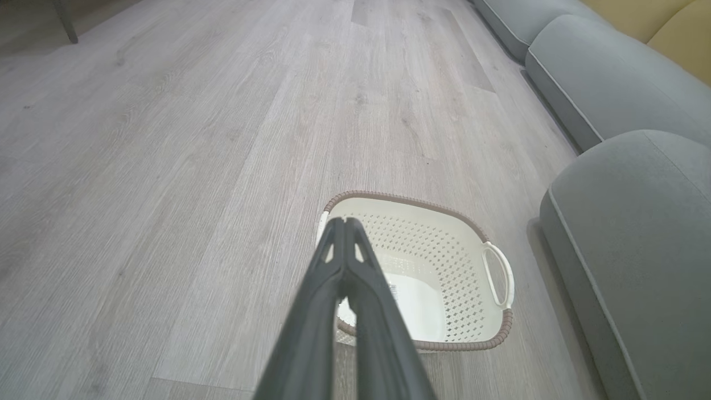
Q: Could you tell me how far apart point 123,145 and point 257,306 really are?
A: 19.1 inches or so.
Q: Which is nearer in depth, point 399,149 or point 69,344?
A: Point 69,344, it seems.
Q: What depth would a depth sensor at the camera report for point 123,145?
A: Its depth is about 23.8 inches.
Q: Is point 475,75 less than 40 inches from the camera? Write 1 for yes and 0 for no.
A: 0
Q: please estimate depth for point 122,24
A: Depth: 34.8 inches.
